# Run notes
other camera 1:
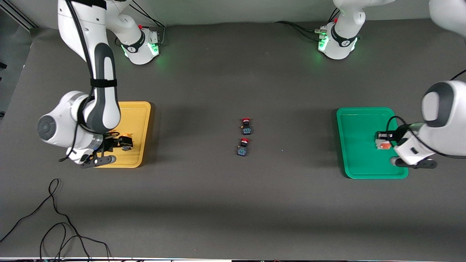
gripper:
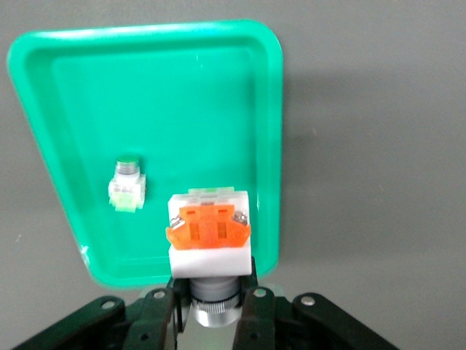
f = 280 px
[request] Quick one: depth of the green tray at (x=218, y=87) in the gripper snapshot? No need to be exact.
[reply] Close to 31 cm.
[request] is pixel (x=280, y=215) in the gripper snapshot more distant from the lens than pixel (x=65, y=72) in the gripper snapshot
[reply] Yes.
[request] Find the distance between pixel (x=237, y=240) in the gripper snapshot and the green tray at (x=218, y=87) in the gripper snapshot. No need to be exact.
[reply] approx 22 cm
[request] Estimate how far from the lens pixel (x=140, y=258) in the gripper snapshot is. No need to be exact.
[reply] 42 cm.
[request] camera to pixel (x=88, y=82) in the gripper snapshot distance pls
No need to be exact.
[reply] Close to 30 cm.
